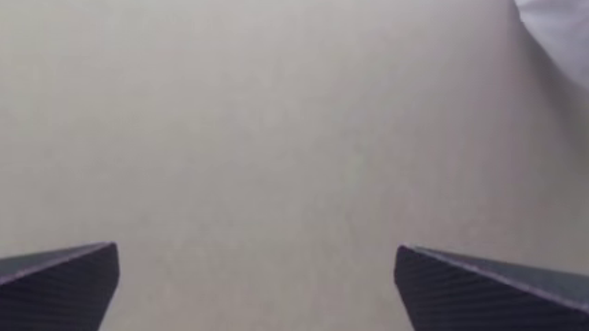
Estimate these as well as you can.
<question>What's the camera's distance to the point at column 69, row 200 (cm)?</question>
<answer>Around 22.1 cm.</answer>
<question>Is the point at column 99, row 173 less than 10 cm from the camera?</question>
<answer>No.</answer>
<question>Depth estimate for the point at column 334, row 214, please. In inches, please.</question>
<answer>Around 10.8 in.</answer>
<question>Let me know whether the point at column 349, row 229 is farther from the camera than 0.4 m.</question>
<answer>No.</answer>
